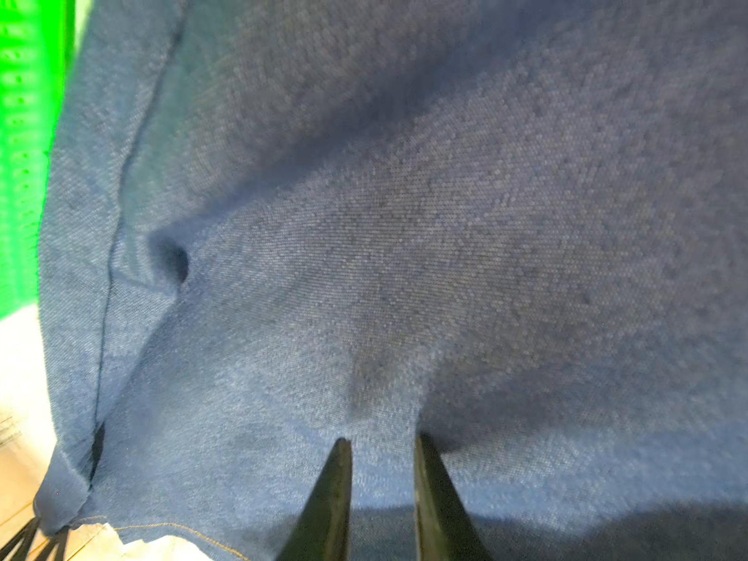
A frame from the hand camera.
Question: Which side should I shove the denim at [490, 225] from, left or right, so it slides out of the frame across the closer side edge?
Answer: left

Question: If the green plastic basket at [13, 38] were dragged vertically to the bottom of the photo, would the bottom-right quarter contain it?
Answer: no

